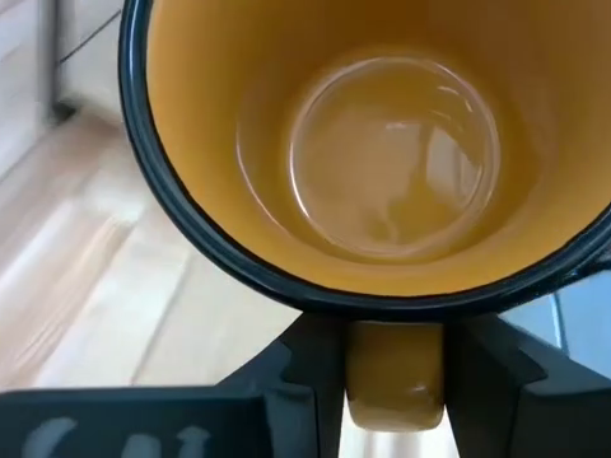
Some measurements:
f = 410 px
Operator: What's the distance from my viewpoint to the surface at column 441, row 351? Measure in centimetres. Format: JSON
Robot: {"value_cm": 8.5}
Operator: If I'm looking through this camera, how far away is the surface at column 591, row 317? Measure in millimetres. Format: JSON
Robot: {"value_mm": 2124}
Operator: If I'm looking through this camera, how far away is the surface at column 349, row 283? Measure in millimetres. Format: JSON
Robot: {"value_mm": 79}
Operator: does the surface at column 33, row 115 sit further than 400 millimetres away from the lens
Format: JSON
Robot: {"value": false}
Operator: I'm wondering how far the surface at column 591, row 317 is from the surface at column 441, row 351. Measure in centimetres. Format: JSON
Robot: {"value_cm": 261.1}
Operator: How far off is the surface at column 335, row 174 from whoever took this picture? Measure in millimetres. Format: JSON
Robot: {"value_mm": 129}
